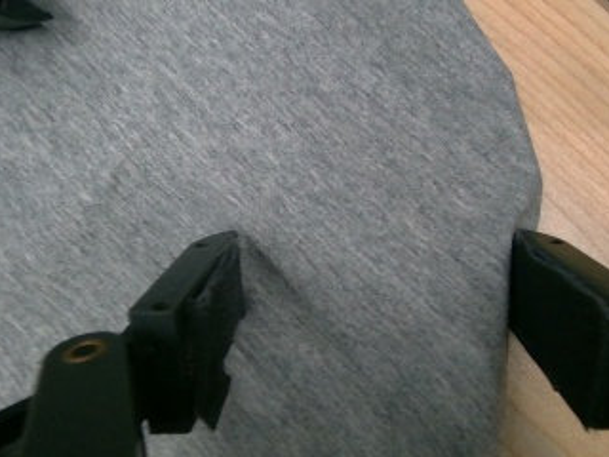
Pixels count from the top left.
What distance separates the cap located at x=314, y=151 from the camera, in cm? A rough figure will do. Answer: Close to 10 cm.
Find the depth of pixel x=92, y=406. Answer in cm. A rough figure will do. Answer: Pixel x=92, y=406 sits about 5 cm away.
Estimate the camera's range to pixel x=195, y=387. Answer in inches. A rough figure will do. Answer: Approximately 3 in.
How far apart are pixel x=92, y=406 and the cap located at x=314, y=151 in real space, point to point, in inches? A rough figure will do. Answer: About 3 in apart.
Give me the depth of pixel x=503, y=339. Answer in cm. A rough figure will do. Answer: I'd say 8 cm.
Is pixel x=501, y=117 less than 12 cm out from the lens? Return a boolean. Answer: True
